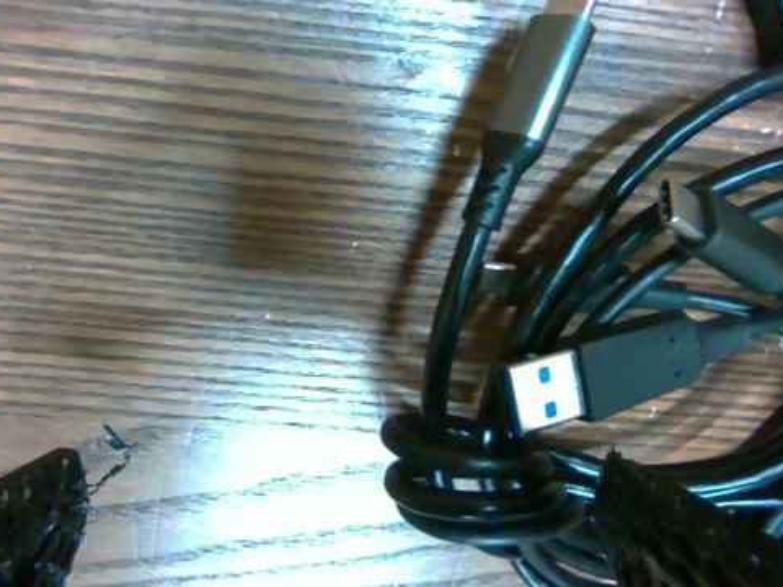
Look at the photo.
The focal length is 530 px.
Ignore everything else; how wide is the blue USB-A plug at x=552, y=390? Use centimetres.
1.2
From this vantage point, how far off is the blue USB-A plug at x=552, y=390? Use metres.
0.087
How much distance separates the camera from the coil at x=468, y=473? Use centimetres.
9.8
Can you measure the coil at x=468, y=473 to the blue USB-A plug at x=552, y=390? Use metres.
0.023
